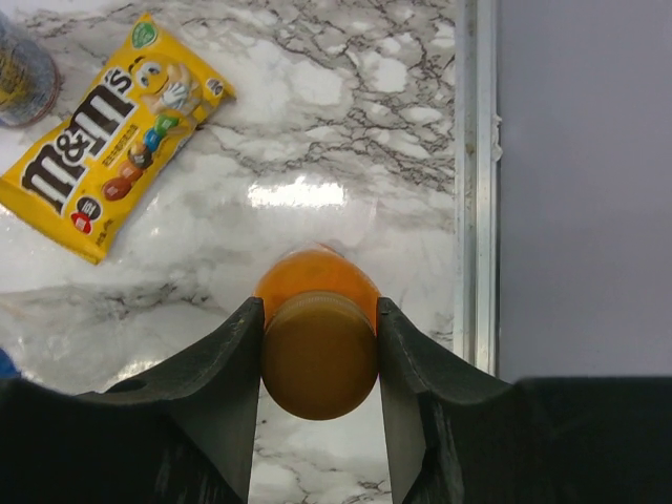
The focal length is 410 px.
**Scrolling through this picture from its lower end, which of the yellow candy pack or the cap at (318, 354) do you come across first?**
The cap.

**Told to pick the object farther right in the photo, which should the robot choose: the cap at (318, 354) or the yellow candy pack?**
The cap.

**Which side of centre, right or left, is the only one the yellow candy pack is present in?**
Left.

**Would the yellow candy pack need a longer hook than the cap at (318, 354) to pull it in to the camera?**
Yes.

